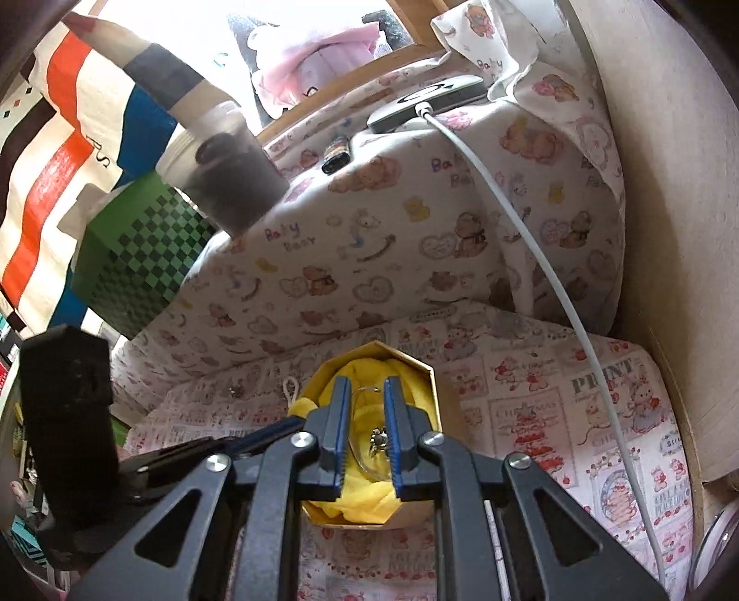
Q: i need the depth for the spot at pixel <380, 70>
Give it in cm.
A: Approximately 21.6 centimeters.
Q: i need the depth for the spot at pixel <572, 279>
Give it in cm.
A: Approximately 21.2 centimeters.
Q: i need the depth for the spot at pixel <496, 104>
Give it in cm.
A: Approximately 12.6 centimeters.
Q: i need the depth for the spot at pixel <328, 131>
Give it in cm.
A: Approximately 23.4 centimeters.
